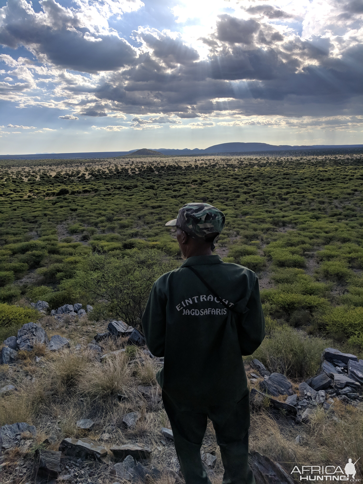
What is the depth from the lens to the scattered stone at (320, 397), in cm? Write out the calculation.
Opposite edges: (320, 390), (320, 404)
True size across the line of sight ~ 18.3 cm
Size in the image = 404 - 390 = 14 px
Focal length ~ 290 px
Depth = focal length * true size / size in the image = 290 * 18.3 / 14 = 379.1 cm
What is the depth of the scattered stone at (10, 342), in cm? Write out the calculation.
Opposite edges: (3, 343), (16, 343)
True size across the line of sight ~ 25.6 cm
Size in the image = 16 - 3 = 13 px
Depth = focal length * true size / size in the image = 290 * 25.6 / 13 = 571.1 cm
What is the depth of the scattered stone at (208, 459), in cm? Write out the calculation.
Opposite edges: (201, 458), (216, 458)
True size across the line of sight ~ 15.6 cm
Size in the image = 216 - 201 = 15 px
Depth = focal length * true size / size in the image = 290 * 15.6 / 15 = 301.6 cm
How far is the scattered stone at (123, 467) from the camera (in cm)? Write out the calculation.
Opposite edges: (129, 454), (129, 480)
True size across the line of sight ~ 24.2 cm
Size in the image = 480 - 454 = 26 px
Depth = focal length * true size / size in the image = 290 * 24.2 / 26 = 269.9 cm
